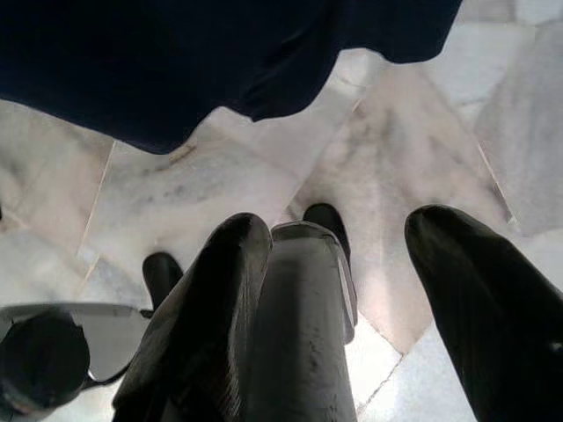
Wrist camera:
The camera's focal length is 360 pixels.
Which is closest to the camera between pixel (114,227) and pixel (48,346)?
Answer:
Pixel (48,346)
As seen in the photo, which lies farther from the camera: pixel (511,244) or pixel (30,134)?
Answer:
Pixel (30,134)
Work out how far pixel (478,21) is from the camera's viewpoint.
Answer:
56.5 cm
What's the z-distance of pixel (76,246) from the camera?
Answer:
67.1 cm
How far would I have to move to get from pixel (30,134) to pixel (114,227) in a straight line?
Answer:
23.1 cm
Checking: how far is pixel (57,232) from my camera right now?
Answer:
67.2 cm
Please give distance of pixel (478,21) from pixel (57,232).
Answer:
82.6 cm
